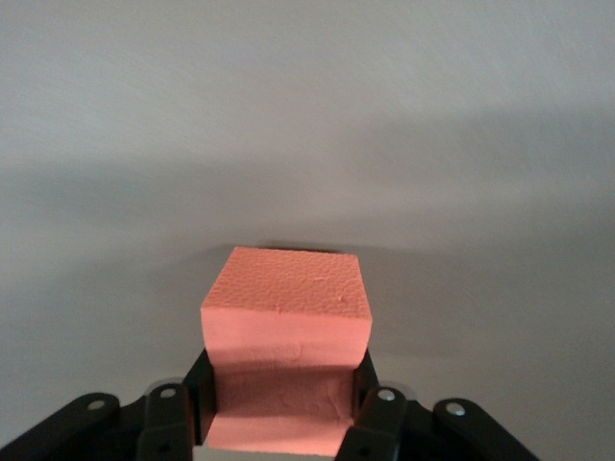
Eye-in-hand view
1. Estimate the camera's range to the orange block. Give it in millimetres. Format: JSON
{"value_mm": 132}
2. Report the depth value at the spot at pixel x=211, y=47. Give it in millimetres. Format: JSON
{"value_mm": 171}
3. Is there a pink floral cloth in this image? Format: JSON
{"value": false}
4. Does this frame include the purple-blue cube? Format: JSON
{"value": false}
5. I'd like the distance from the camera to the spot at pixel x=530, y=137. Give it in millimetres. Format: JSON
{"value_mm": 177}
